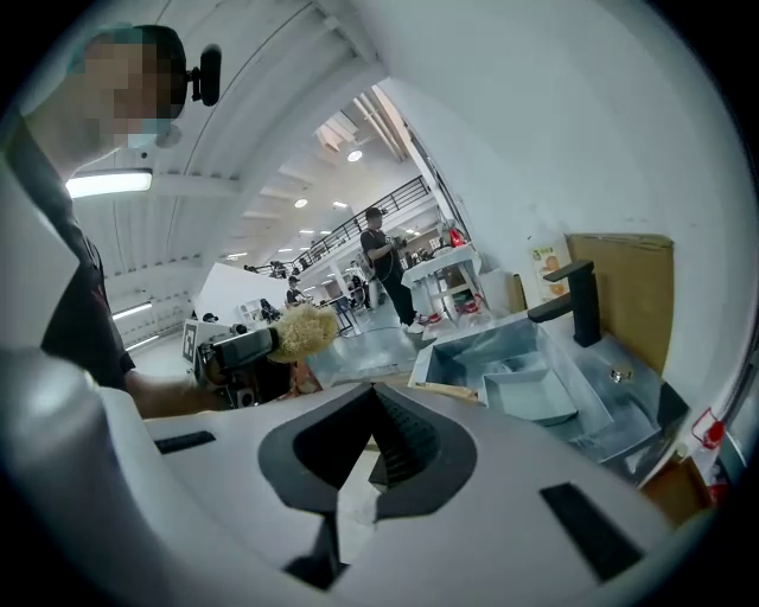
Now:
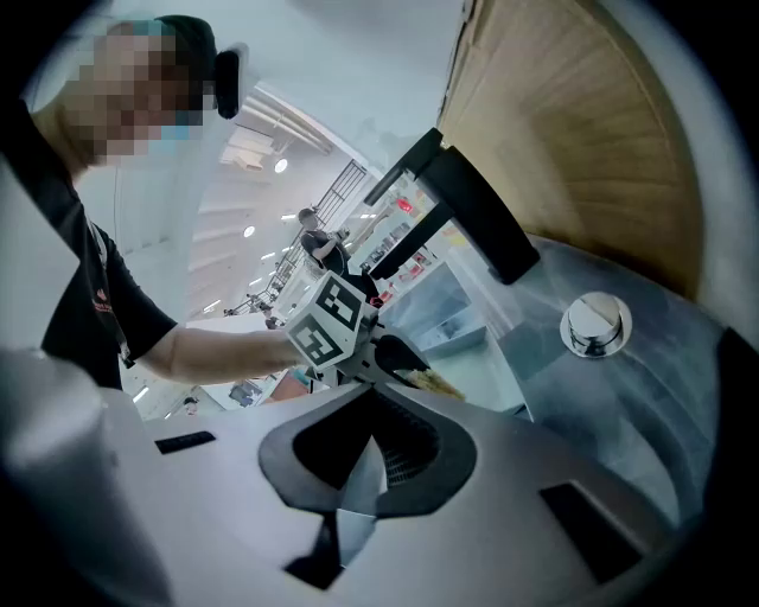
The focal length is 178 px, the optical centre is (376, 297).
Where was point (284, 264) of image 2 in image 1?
[319, 246]
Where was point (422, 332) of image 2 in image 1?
[488, 361]
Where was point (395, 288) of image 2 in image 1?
[449, 314]
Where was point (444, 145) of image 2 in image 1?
[591, 272]
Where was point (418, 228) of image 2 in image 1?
[565, 305]
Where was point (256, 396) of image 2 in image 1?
hidden
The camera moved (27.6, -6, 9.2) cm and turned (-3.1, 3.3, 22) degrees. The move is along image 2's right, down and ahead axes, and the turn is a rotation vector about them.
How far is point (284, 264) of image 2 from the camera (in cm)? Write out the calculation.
Match in image 1: (319, 246)
Lens distortion: small
With the camera's turn undone = (319, 246) rotated by (3.1, -3.3, -22) degrees = (289, 263)
Disparity in x = 289 - 284 = 5 px, too small to triangulate
Depth ≈ 646.3 cm
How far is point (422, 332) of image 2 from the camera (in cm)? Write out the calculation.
Match in image 1: (488, 361)
Lens distortion: too large to triangulate
Depth ≈ 47.9 cm
